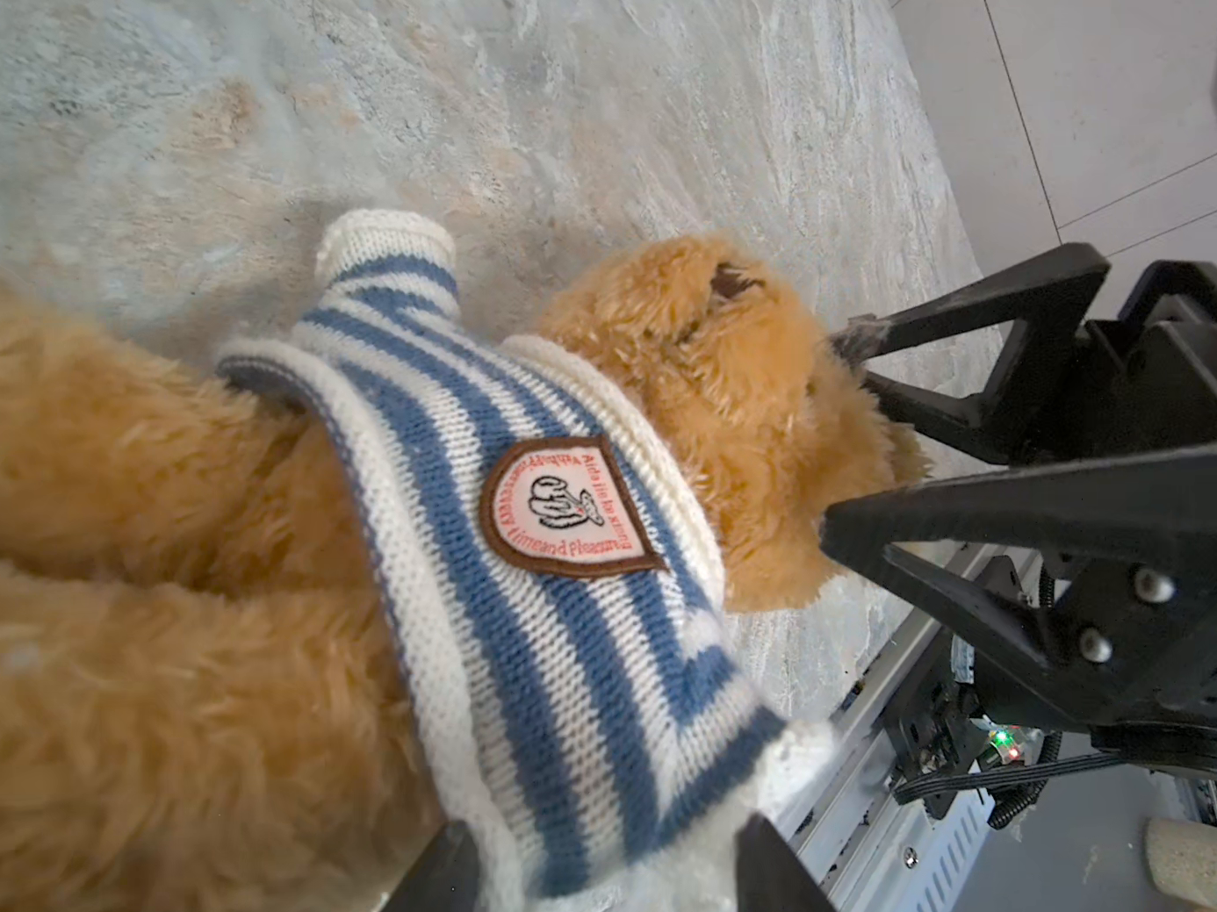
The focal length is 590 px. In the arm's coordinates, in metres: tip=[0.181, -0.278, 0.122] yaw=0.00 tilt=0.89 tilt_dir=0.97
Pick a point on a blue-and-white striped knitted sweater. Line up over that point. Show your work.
Blue-and-white striped knitted sweater: at (547, 661)
Going straight down, the gripper lands at: (388, 757)
Gap right in the image ≈ -0.003 m
Gap up in the image ≈ 0.027 m
Image right, in the arm's axes = (cos(yaw), sin(yaw)) = (cos(0.00), sin(0.00)) = (1.000, 0.000)
Image up, in the arm's axes = (-sin(yaw), cos(yaw)) = (0.000, 1.000)
Move = gap right * image right + gap up * image up = -0.003 * (1.000, 0.000) + 0.027 * (0.000, 1.000) = (-0.003, 0.027) m
Target = tip + move = (0.181, -0.278) + (-0.003, 0.027) = (0.178, -0.251) m
Length of the move = sqrt((-0.003)^2 + 0.027^2) = 0.027 m
Already lined up (within 0.02 m)? 0.027 >= 0.02, so no
